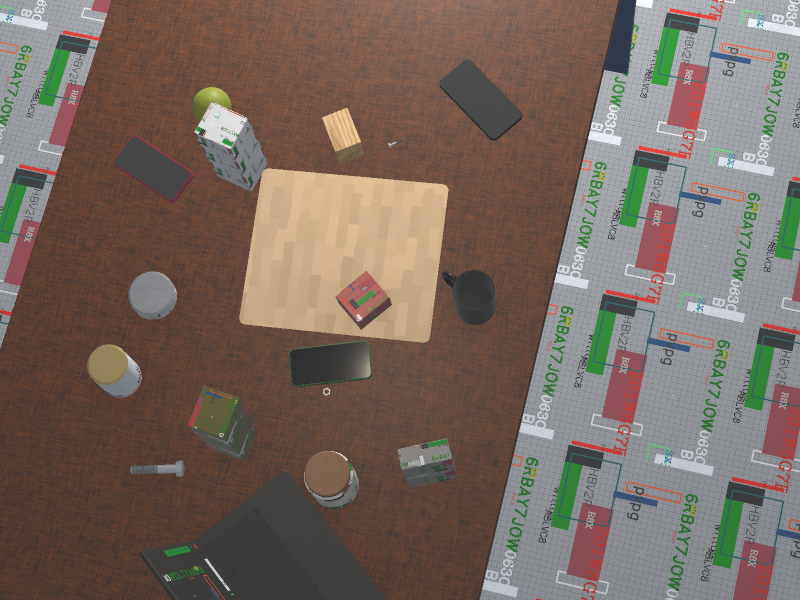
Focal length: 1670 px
[request] Give me the depth of the point at x=145, y=278. In metres, please.
[reply] 3.08 m
[request] What's the z-distance of the point at x=789, y=393 from the camera (metres)?
[reply] 3.71 m
[request] Work out how far the box at pixel x=427, y=463 is from the jar at pixel x=331, y=479. In metres, please.
[reply] 0.18 m
[request] depth from camera for the jar at pixel x=331, y=479
In metres, please.
[reply] 2.86 m
[request] What is the true 3D distance from the block at pixel x=343, y=136 to the can at pixel x=152, y=295 (metres)?
[reply] 0.46 m
[request] Would you say the block at pixel x=343, y=136 sits under 8 m away from the camera?
[reply] yes
